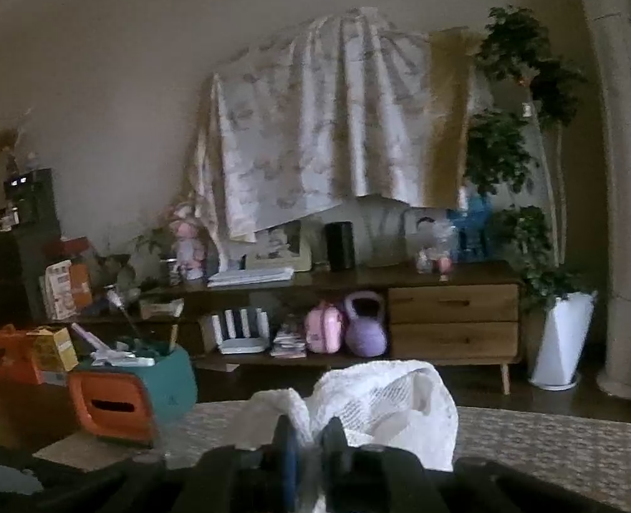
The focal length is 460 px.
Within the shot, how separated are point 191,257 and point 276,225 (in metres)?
0.476

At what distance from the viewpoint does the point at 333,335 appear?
1.846 metres

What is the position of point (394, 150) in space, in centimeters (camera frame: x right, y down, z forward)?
(31.6, -42.9, 182.5)

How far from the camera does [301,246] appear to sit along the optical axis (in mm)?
2112

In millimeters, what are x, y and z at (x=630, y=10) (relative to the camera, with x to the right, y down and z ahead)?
(1101, -925, 1202)

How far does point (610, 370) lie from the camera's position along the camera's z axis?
5.121 ft

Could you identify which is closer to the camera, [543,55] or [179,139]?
[543,55]

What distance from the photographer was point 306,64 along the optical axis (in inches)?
74.45

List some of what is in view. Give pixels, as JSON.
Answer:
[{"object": "mesh bag", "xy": [383, 398]}]

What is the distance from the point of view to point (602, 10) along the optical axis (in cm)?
128.7

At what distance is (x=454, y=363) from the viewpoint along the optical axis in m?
1.700

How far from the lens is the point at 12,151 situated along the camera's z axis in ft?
8.268

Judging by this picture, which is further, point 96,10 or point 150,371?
point 96,10

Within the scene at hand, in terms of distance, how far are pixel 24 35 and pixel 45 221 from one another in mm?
1350

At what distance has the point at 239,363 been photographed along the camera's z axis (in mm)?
1967

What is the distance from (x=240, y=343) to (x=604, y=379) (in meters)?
1.594

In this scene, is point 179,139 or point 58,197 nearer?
point 179,139

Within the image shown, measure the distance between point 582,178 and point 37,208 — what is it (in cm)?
284.1
